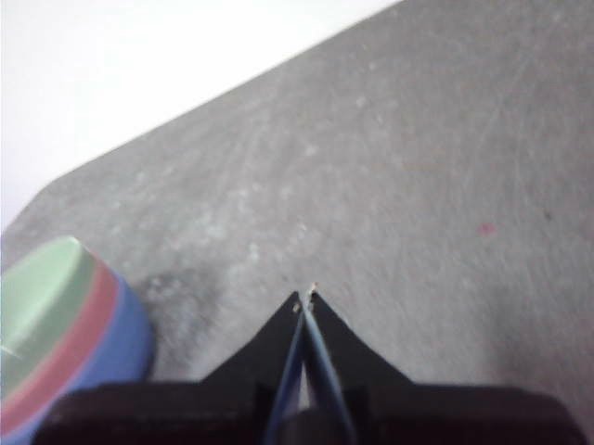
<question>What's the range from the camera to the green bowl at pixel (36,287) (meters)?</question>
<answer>approximately 0.342 meters</answer>
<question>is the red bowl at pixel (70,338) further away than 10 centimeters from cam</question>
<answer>yes</answer>
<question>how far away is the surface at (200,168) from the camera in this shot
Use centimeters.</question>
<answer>approximately 60.8 centimeters</answer>
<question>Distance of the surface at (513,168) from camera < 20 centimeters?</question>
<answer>no</answer>
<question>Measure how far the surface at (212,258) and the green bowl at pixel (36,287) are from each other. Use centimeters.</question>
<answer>approximately 15.0 centimeters</answer>
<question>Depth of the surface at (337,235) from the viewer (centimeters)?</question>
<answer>approximately 35.4 centimeters</answer>
